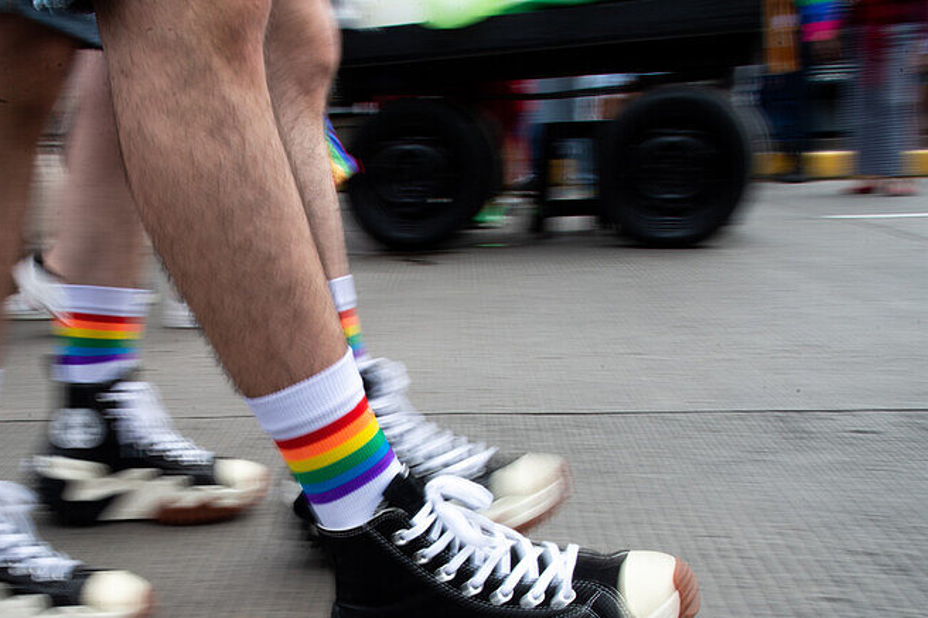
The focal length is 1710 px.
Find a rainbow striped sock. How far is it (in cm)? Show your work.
Pixel: (331, 443)
Edge pixels: (303, 381), (365, 521)
Span in the image = √((365 − 303)² + (521 − 381)²) = 153 px
True span ≈ 13.6 cm
Depth = focal length × true span ÷ span in the image = 1710 × 13.6 ÷ 153 = 152.0 cm
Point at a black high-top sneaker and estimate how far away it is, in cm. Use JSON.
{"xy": [491, 611], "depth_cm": 153.0}
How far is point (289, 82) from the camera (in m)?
2.045
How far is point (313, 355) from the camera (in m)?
1.490
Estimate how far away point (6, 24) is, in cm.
162.9
